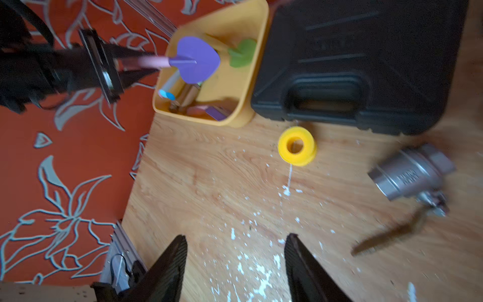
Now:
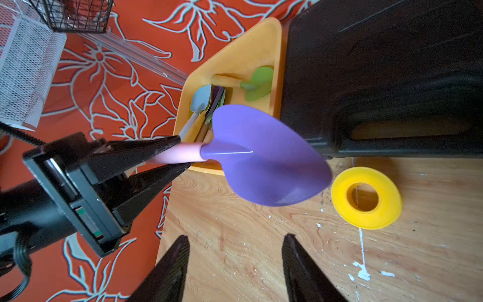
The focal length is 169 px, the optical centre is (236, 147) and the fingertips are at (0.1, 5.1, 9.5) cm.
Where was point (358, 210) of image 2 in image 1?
[290, 153]
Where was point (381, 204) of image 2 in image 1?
[304, 150]
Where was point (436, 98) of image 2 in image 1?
[342, 88]
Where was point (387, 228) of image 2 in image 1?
[304, 166]
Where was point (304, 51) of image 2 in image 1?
[280, 36]
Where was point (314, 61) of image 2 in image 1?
[285, 46]
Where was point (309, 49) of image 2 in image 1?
[284, 35]
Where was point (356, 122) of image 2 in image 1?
[302, 97]
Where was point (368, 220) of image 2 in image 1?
[295, 159]
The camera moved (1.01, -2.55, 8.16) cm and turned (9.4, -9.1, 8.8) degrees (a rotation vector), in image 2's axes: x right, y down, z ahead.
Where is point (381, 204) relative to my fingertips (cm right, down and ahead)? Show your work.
In image 1: (304, 150)
Lens distortion: small
Without the rotation = (304, 150) rotated by (-9.4, 9.1, -8.8) degrees = (340, 166)
Shift in x = 340 - 381 = -41 px
Pixels from centre = 340 - 236 = 104 px
Depth = (focal length * move right - pixels from centre * move ahead) / shift = (169 * 1.01 - 104 * 8.16) / (-41) = (170.69 - 848.64) / (-41) = -677.95 / (-41) = 16.5 cm
Right of the camera: about 14.2 cm
Down from the camera: about 5.2 cm
Offset = (right, down, depth) - fingertips = (14.2, 5.2, 16.5) - (0.1, 5.1, 9.5) = (14.1, 0.1, 7.0) cm
Between the fingers? no
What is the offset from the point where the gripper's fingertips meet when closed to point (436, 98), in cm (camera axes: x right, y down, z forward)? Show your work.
In image 1: (342, 88)
Lens distortion: small
Without the rotation = (342, 88) rotated by (-9.4, 9.1, -8.8) degrees = (367, 94)
Shift in x = 367 - 436 = -69 px
Pixels from centre = 367 - 236 = 131 px
Depth = (focal length * move right - pixels from centre * move ahead) / shift = (169 * 1.01 - 131 * 8.16) / (-69) = (170.69 - 1068.96) / (-69) = -898.27 / (-69) = 13.0 cm
Right of the camera: about 15.4 cm
Down from the camera: about -3.5 cm
Offset = (right, down, depth) - fingertips = (15.4, -3.5, 13.0) - (0.1, 5.1, 9.5) = (15.3, -8.6, 3.5) cm
Between the fingers? no
